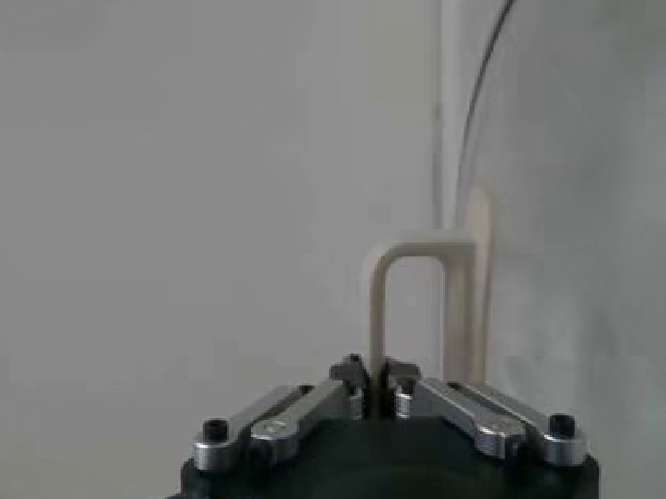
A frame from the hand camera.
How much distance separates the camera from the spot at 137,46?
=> 0.547m.
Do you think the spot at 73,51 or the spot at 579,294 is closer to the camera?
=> The spot at 579,294.
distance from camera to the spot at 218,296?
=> 0.590m.
